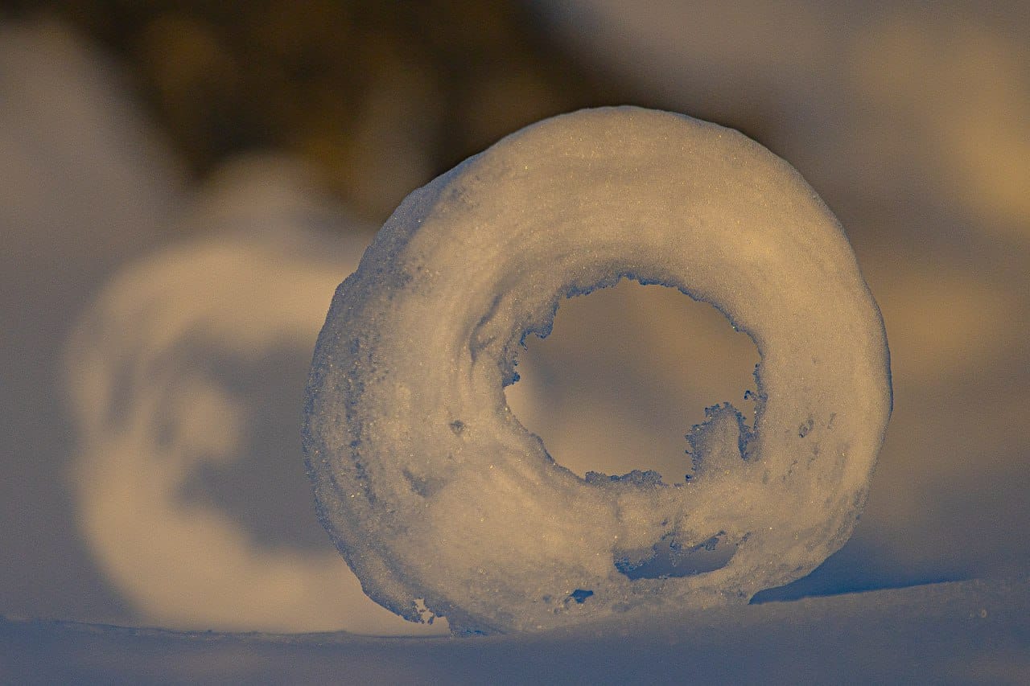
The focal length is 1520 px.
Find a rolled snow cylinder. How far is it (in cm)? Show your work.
Position in the image: (503, 289)
Edge pixels: (317, 482), (861, 276)
Size in the image = sqrt((861 - 317)**2 + (482 - 276)**2) = 582 px
True size ~ 24.6 cm
Distance = focal length * true size / size in the image = 1520 * 24.6 / 582 = 64.2 cm
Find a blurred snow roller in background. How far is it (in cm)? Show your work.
Position in the image: (219, 418)
Edge pixels: (214, 624), (231, 167)
Size in the image = sqrt((231 - 214)**2 + (624 - 167)**2) = 457 px
True size ~ 27.5 cm
Distance = focal length * true size / size in the image = 1520 * 27.5 / 457 = 91.5 cm
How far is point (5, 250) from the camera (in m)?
0.895
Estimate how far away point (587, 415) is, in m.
0.949
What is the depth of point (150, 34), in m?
0.905
